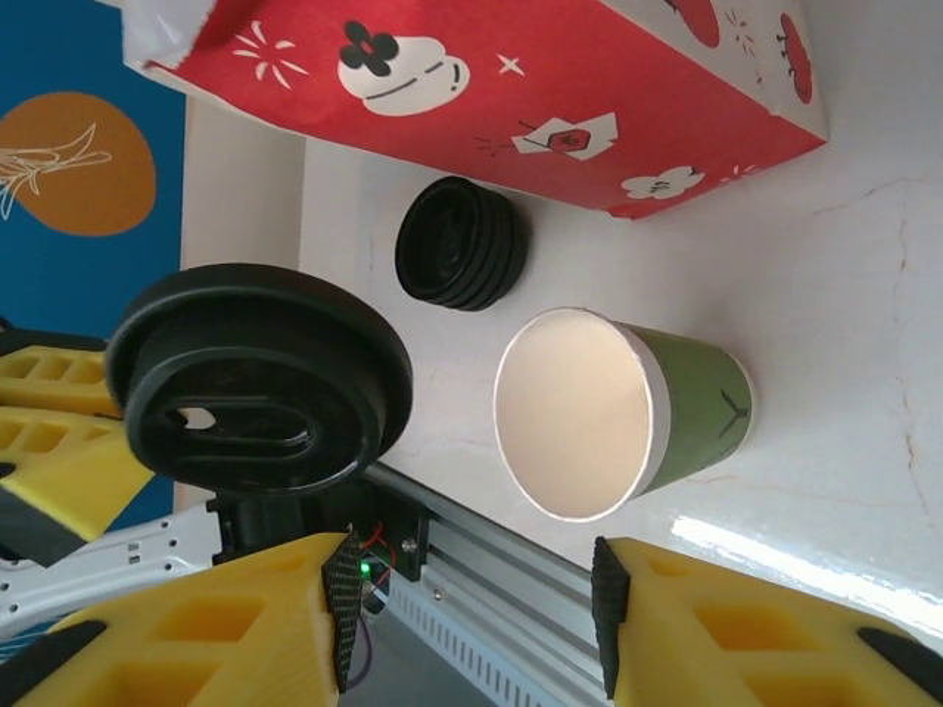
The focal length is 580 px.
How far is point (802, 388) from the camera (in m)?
0.268
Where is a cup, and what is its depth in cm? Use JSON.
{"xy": [678, 410], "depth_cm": 22.2}
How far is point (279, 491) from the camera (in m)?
0.179
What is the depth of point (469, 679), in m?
0.464
